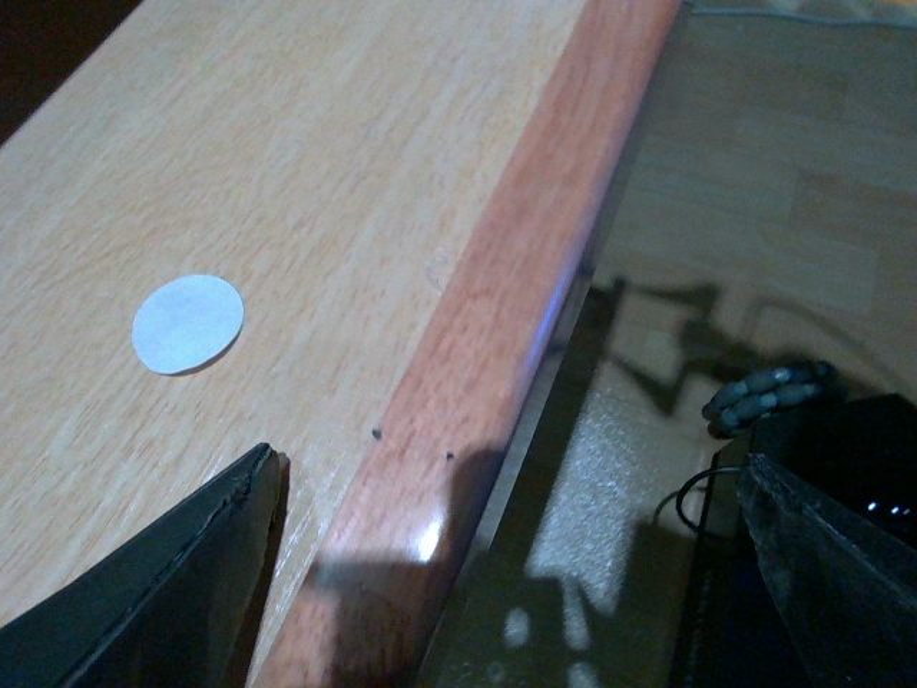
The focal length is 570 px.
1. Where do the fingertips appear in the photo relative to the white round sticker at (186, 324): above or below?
below
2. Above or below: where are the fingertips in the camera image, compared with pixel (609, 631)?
above
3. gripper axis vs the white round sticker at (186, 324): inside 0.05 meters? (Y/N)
N
